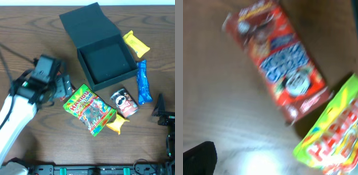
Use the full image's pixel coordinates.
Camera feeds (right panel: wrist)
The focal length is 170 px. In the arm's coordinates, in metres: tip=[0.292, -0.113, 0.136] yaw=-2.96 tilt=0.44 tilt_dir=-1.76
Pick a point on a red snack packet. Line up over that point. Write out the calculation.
Red snack packet: at (279, 56)
Where the gripper would land: (273, 110)
Gap right in the picture: about 0.004 m
Gap up in the picture: about 0.070 m
Picture right, in the arm's axes = (cos(yaw), sin(yaw)) = (cos(-2.96), sin(-2.96)) = (-0.984, -0.181)
Picture up, in the arm's axes = (-sin(yaw), cos(yaw)) = (0.181, -0.984)
Move = gap right * picture right + gap up * picture up = 0.004 * (-0.984, -0.181) + 0.070 * (0.181, -0.984) = (0.009, -0.070) m
New position = tip + move = (0.292, -0.113) + (0.009, -0.070) = (0.301, -0.183) m
Distance to move = sqrt(0.009^2 + (-0.070)^2) = 0.071 m
Lined up before moving (within 0.02 m)? 0.071 >= 0.02, so no
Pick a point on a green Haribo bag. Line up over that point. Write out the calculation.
Green Haribo bag: at (351, 133)
Where the gripper would land: (273, 110)
Gap right in the picture: about 0.106 m
Gap up in the picture: about -0.031 m
Picture right, in the arm's axes = (cos(yaw), sin(yaw)) = (cos(-2.96), sin(-2.96)) = (-0.984, -0.181)
Picture up, in the arm's axes = (-sin(yaw), cos(yaw)) = (0.181, -0.984)
Move = gap right * picture right + gap up * picture up = 0.106 * (-0.984, -0.181) + (-0.031) * (0.181, -0.984) = (-0.110, 0.011) m
New position = tip + move = (0.292, -0.113) + (-0.110, 0.011) = (0.182, -0.102) m
Distance to move = sqrt((-0.110)^2 + 0.011^2) = 0.111 m
Lined up before moving (within 0.02 m)? 0.111 >= 0.02, so no
